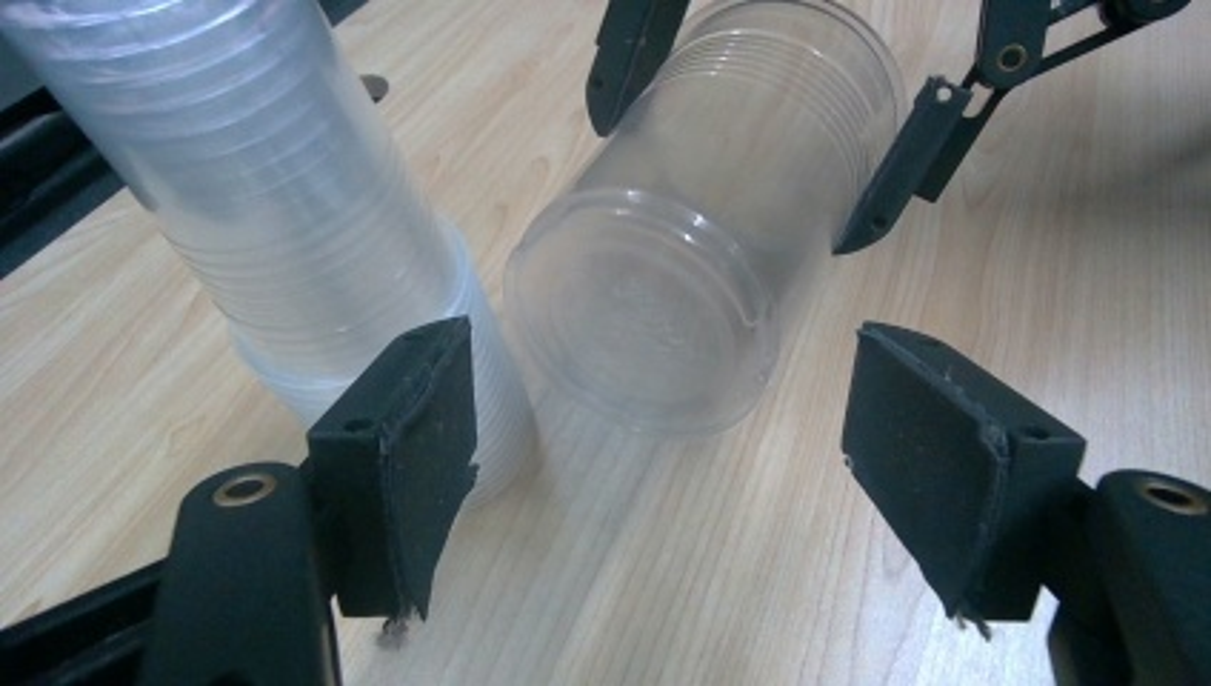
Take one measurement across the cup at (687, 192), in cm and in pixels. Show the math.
Actual size ≈ 5.1 cm
Endpoints: (602, 149), (818, 259)
Size in pixels = sqrt((818 - 602)^2 + (259 - 149)^2) = 242 px
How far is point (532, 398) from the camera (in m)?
0.259
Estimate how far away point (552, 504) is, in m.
0.230
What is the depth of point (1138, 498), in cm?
6.3
